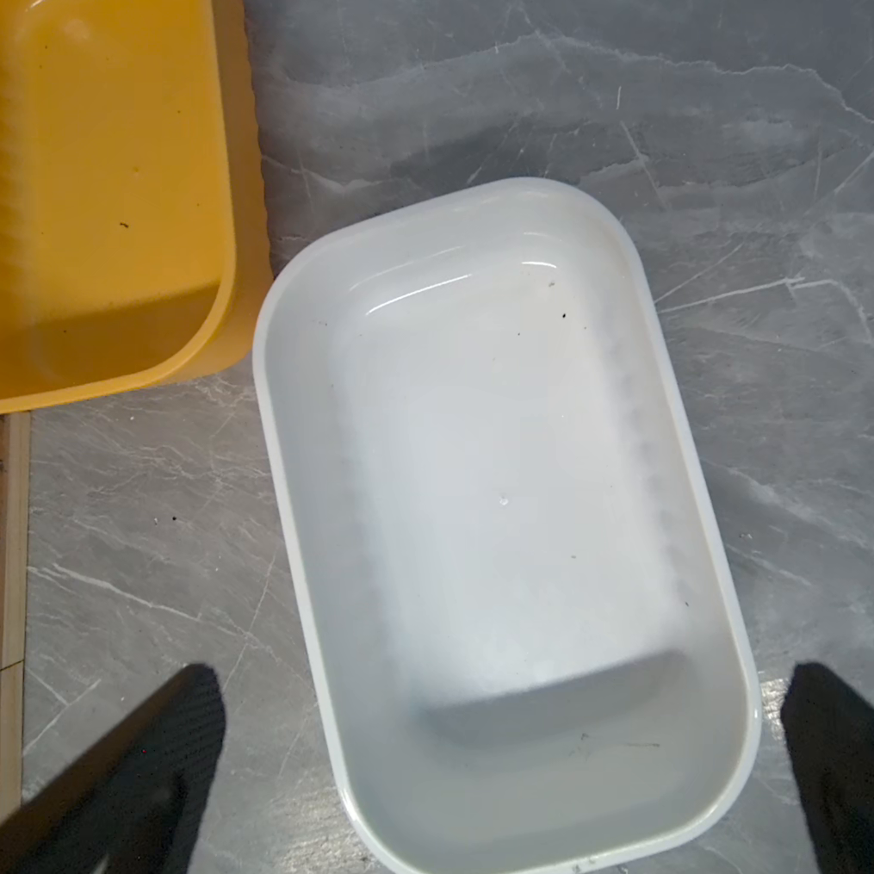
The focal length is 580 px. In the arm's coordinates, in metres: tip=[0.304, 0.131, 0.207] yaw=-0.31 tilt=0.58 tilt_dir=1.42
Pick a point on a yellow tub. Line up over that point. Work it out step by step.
Yellow tub: pixel (69, 219)
Spot straight below the gripper: (534, 515)
Error right in the picture: about -0.255 m
Error up in the picture: about 0.148 m
Picture right, in the arm's axes = (cos(yaw), sin(yaw)) = (cos(-0.31), sin(-0.31)) = (0.952, -0.305)
Picture up, in the arm's axes = (-sin(yaw), cos(yaw)) = (0.305, 0.952)
Move = error right * picture right + error up * picture up = -0.255 * (0.952, -0.305) + 0.148 * (0.305, 0.952) = (-0.198, 0.219) m
Goal = tip + move = (0.304, 0.131) + (-0.198, 0.219) = (0.106, 0.350) m
Distance to move = sqrt((-0.198)^2 + 0.219^2) = 0.295 m
Lined up already (within 0.02 m)? 0.295 >= 0.02, so no
